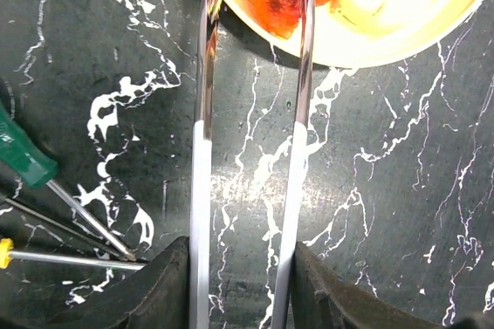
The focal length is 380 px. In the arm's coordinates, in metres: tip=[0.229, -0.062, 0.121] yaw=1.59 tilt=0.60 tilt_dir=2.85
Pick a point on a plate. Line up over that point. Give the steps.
Plate: at (346, 49)
Going straight down, the gripper lands at: (208, 180)
Error right in the picture: about 0.082 m
Error up in the picture: about 0.080 m
Picture right, in the arm's axes = (cos(yaw), sin(yaw)) = (cos(1.59), sin(1.59)) = (-0.019, 1.000)
Picture up, in the arm's axes = (-sin(yaw), cos(yaw)) = (-1.000, -0.019)
Move = error right * picture right + error up * picture up = 0.082 * (-0.019, 1.000) + 0.080 * (-1.000, -0.019) = (-0.082, 0.080) m
New position = tip + move = (0.229, -0.062) + (-0.082, 0.080) = (0.147, 0.018) m
Length of the move = sqrt((-0.082)^2 + 0.080^2) = 0.115 m
Lined up to begin with (within 0.02 m)? 0.115 >= 0.02, so no
